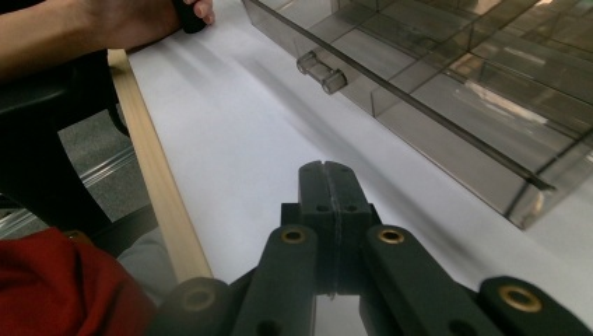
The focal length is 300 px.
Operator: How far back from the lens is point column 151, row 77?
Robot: 28.5 cm from the camera.
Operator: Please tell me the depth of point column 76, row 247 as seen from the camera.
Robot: Estimated at 28.2 cm.
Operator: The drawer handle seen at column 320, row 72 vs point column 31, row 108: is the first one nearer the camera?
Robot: yes
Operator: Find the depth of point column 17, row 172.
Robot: I'd estimate 35.2 cm.
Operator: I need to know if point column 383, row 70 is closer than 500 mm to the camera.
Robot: yes
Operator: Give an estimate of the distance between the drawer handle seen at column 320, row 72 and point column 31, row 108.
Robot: approx 30.4 cm
